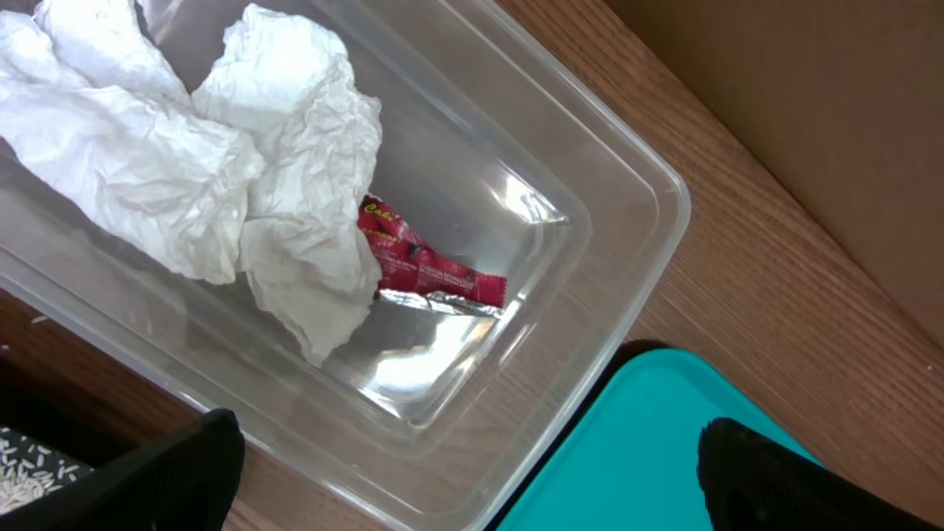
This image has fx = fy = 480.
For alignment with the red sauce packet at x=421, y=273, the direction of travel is left.
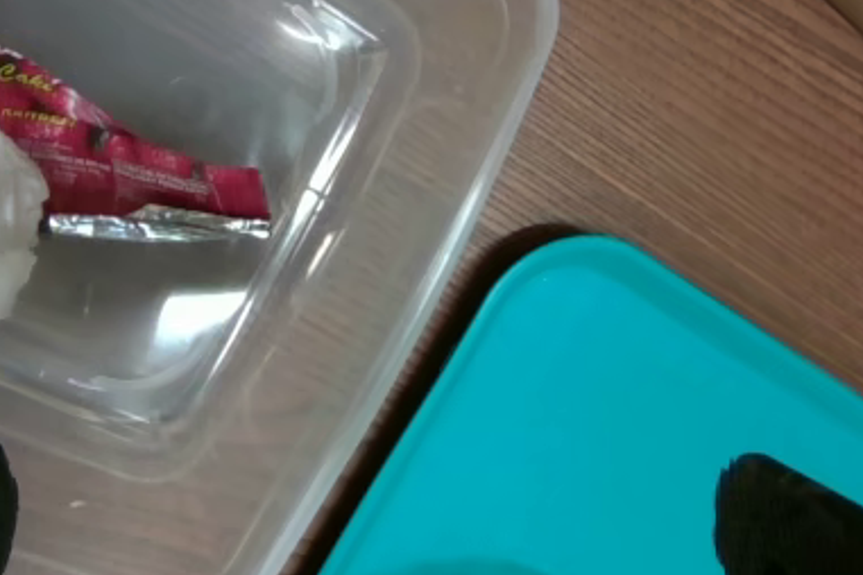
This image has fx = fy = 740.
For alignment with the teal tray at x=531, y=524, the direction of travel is right.
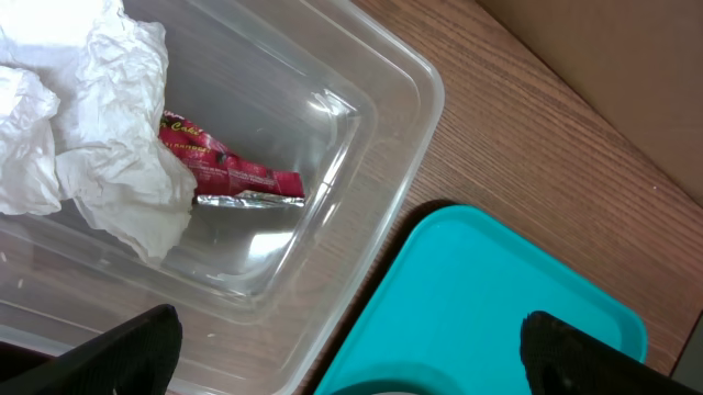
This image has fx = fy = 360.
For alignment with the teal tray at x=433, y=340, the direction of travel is right.
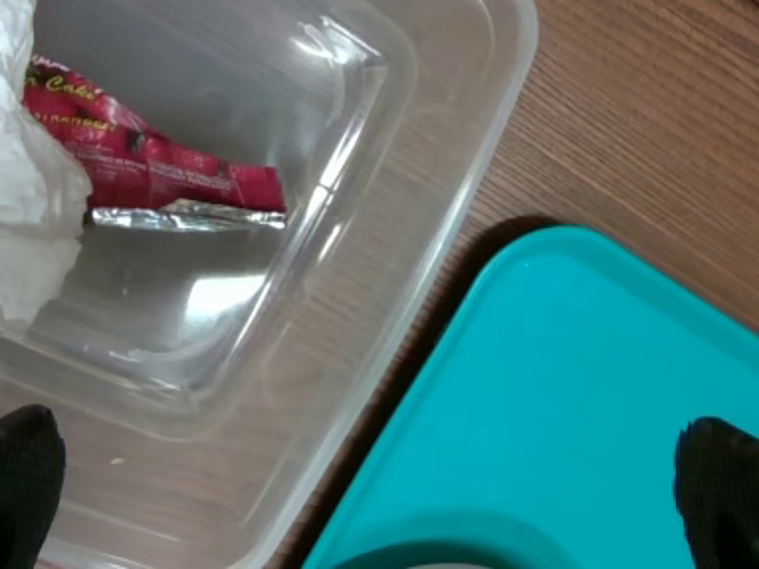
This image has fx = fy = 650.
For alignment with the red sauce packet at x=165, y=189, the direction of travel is left.
